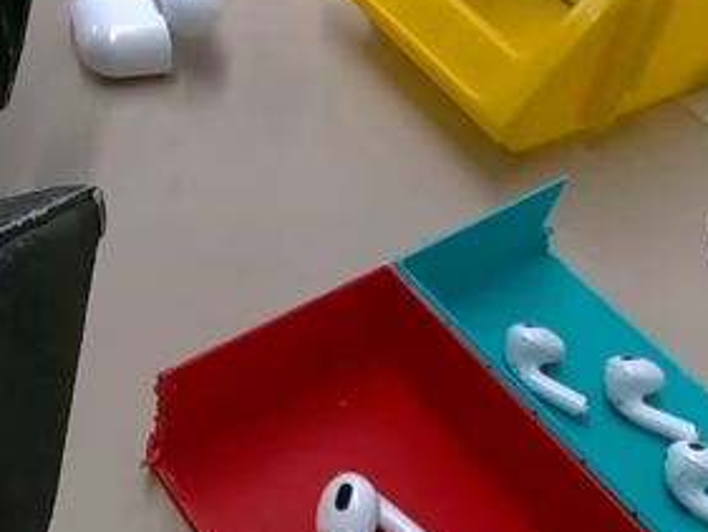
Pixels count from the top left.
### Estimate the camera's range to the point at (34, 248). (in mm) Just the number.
79

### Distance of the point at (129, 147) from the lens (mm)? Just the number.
318

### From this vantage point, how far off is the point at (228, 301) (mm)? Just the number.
279

